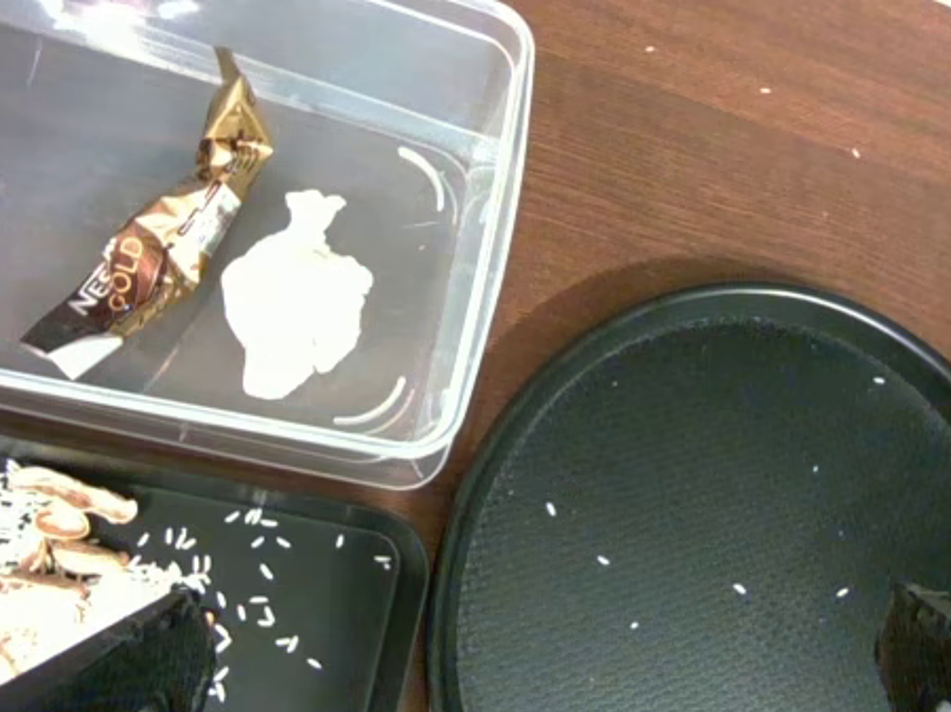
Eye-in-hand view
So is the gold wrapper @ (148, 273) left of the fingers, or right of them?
left
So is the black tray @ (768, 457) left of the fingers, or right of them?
right
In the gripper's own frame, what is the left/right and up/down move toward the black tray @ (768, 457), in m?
0.12 right and 0.13 down
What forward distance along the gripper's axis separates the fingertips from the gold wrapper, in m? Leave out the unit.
0.21
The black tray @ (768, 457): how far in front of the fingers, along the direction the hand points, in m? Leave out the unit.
0.25
